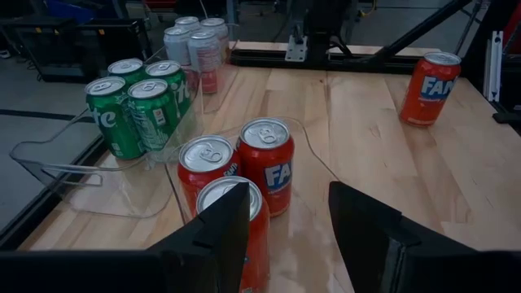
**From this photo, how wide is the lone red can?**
7 centimeters.

